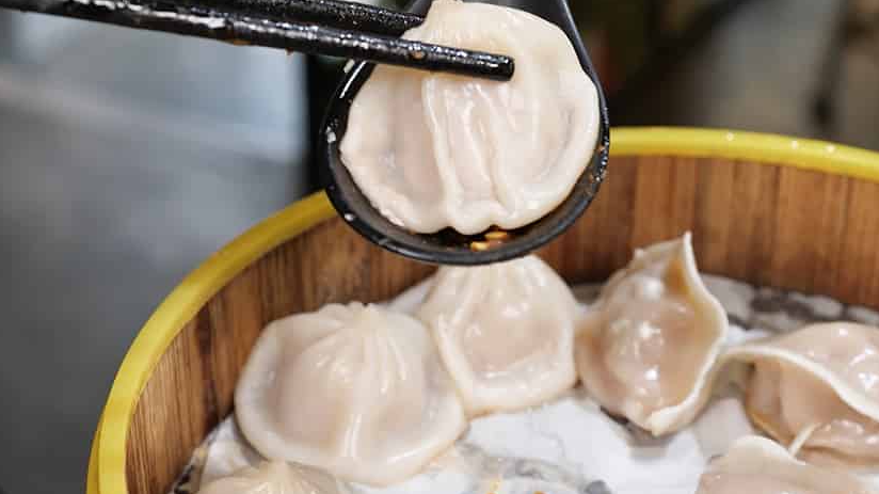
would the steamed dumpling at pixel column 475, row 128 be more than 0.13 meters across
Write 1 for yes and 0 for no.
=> 0
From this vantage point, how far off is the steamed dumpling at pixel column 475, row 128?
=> 0.454 meters.
